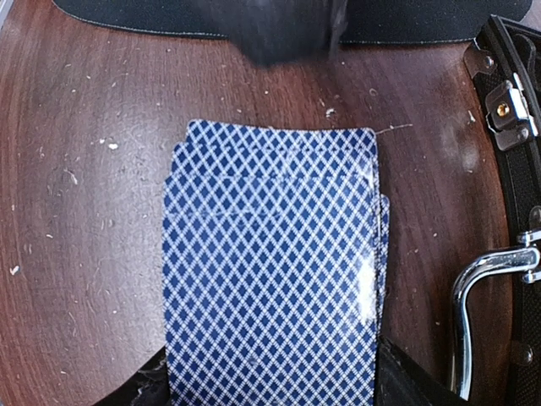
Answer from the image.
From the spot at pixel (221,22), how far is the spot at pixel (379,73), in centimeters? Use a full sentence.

Going straight from the spot at pixel (221,22) to the spot at pixel (379,73) covers 7.5 cm.

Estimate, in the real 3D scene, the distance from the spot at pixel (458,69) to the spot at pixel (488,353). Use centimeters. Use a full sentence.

A straight line from the spot at pixel (458,69) to the spot at pixel (488,353) would be 13.5 cm long.

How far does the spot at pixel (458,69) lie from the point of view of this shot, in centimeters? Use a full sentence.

From the viewpoint of this photo, the spot at pixel (458,69) is 11.2 cm away.

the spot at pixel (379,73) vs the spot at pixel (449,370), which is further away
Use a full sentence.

Of the spot at pixel (379,73) and the spot at pixel (449,370), the camera is farther from the spot at pixel (379,73).

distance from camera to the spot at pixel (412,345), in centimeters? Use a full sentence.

From the viewpoint of this photo, the spot at pixel (412,345) is 9.4 cm away.

